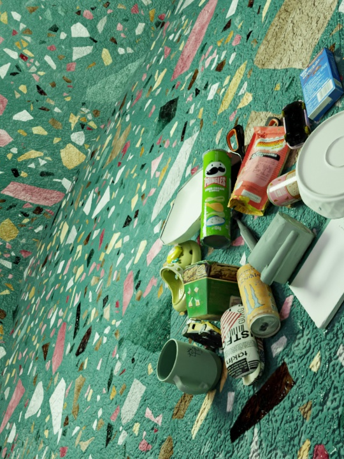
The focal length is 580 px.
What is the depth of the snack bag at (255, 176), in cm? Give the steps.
Edge pixels: (277, 125), (243, 213)
Actual size across the line of sight ≈ 20.2 cm
Apparent size = sqrt((277 - 243)^2 + (213 - 125)^2) = 94 px
Depth = focal length * actual size / apparent size = 580 * 20.2 / 94 = 124.6 cm
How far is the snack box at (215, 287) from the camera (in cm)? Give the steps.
Edge pixels: (211, 261), (211, 320)
Actual size across the line of sight ≈ 12.0 cm
Apparent size = 320 - 261 = 59 px
Depth = focal length * actual size / apparent size = 580 * 12.0 / 59 = 118.0 cm
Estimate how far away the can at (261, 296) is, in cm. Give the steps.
Edge pixels: (246, 263), (268, 337)
Actual size across the line of sight ≈ 14.1 cm
Apparent size = sqrt((268 - 246)^2 + (337 - 263)^2) = 77 px
Depth = focal length * actual size / apparent size = 580 * 14.1 / 77 = 106.2 cm
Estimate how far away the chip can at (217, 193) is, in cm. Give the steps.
Edge pixels: (216, 149), (215, 248)
Actual size across the line of sight ≈ 23.0 cm
Apparent size = sqrt((216 - 215)^2 + (248 - 149)^2) = 99 px
Depth = focal length * actual size / apparent size = 580 * 23.0 / 99 = 134.7 cm
